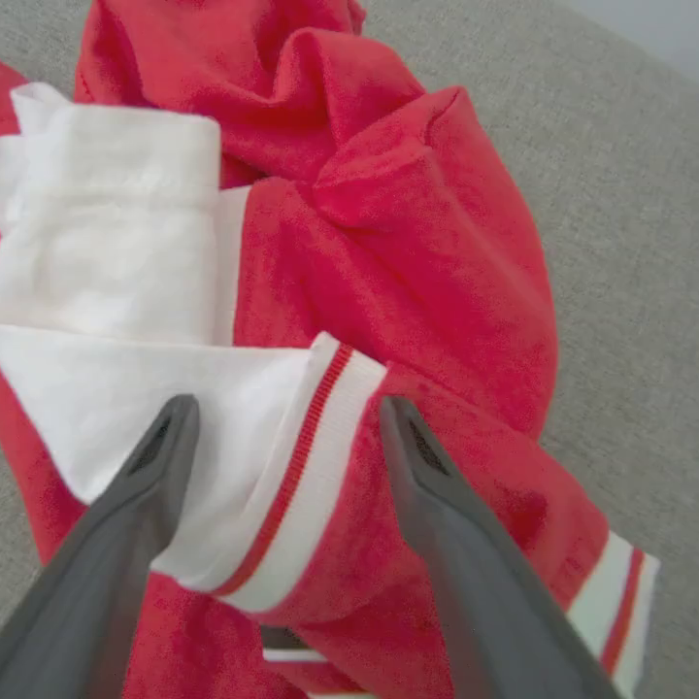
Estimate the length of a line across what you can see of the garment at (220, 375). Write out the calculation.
Real size ≈ 14.7 cm
Edge pixels: (12, 467), (536, 236)
Size in pixels = √((536 - 12)² + (467 - 236)²) = 573 px
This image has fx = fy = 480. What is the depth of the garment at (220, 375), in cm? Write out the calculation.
Depth = focal length · real size / size in pixels = 480 · 14.7 / 573 = 12.3 cm
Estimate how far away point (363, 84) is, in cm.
11.9
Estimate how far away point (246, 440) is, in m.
0.106
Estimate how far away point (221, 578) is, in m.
0.104
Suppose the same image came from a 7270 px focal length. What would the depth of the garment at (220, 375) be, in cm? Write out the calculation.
Depth = focal length · real size / size in pixels = 7270 · 14.7 / 573 = 186.5 cm
